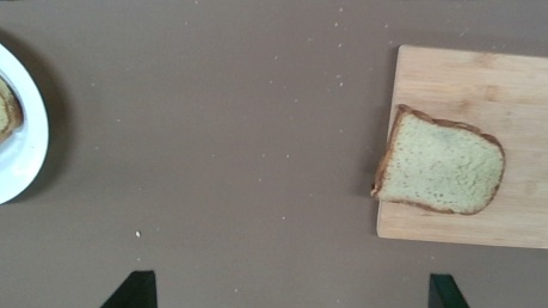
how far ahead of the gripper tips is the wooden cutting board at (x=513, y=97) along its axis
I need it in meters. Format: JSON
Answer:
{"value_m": 0.372}
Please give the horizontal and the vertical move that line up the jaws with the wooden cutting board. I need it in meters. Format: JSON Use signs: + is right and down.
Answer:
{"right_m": 0.229, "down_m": -0.039}
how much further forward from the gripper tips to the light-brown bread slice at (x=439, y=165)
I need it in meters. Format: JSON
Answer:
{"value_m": 0.366}
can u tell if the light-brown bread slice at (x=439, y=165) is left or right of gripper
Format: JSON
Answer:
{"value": "right"}
